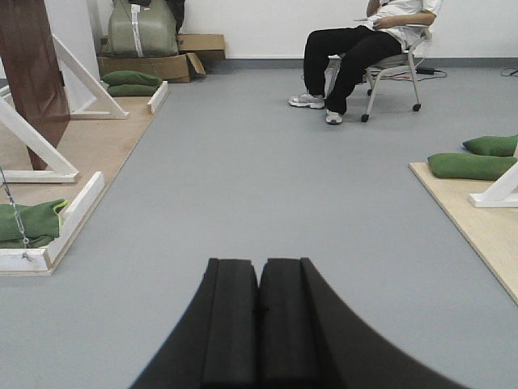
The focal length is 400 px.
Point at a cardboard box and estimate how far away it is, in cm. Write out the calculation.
Pixel: (207, 46)
Opposite edges: (201, 34), (201, 59)
Span in the image = 59 - 34 = 25 px
True span ≈ 23.1 cm
Depth = focal length · true span / span in the image = 400 · 23.1 / 25 = 369.6 cm
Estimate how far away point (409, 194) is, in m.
1.961
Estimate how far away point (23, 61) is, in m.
1.901
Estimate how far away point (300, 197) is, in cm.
193.7
